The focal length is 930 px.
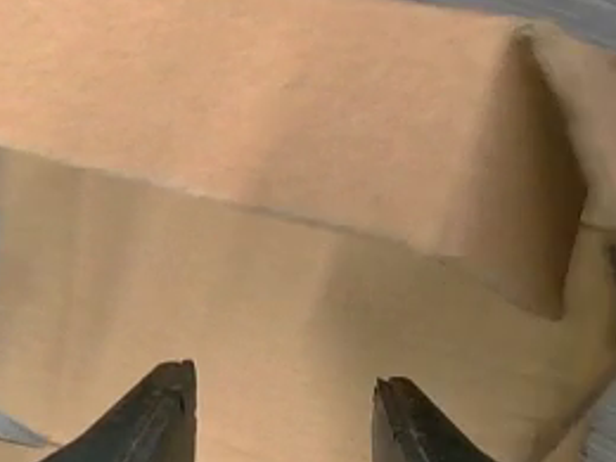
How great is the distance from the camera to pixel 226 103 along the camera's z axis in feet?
0.335

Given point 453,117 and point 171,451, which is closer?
point 453,117

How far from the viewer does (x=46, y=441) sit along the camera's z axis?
0.248m

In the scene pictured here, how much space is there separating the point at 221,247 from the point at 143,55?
0.363 ft

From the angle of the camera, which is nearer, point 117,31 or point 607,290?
point 117,31

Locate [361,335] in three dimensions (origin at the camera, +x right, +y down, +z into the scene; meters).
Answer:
(0.011, 0.023, 0.200)

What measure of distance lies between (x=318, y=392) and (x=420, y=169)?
12.0 cm

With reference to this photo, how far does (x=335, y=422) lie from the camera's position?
0.205 m

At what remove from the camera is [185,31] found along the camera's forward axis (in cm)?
10.5

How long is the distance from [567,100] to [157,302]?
0.143m

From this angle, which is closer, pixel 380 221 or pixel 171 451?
pixel 380 221

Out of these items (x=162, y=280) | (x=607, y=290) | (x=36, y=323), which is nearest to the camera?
(x=607, y=290)

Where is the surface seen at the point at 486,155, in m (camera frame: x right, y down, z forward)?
(0.018, -0.007, 0.093)

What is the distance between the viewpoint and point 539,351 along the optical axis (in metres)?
0.183

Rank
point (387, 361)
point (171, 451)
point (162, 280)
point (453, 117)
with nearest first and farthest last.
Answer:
point (453, 117) < point (171, 451) < point (387, 361) < point (162, 280)

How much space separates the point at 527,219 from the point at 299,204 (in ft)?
0.085

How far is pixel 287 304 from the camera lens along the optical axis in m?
0.208

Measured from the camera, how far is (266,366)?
8.34 inches

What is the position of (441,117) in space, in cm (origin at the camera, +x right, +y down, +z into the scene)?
(1.3, -1.1, 9.3)

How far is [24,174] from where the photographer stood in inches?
9.57

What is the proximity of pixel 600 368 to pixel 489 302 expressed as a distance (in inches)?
0.98

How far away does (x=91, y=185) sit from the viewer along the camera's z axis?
0.232 meters

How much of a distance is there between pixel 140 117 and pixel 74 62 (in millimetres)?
12
